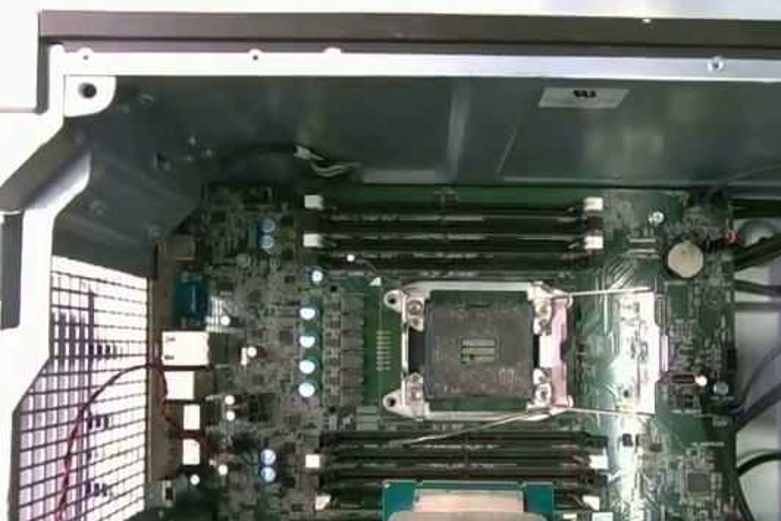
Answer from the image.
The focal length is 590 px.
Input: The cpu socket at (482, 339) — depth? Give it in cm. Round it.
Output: 32 centimeters.
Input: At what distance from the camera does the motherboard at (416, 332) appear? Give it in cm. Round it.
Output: 32 centimeters.
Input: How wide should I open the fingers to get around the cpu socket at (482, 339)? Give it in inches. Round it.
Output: 3 inches.
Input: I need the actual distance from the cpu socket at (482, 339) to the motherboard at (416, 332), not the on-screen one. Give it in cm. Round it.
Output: 4 centimeters.
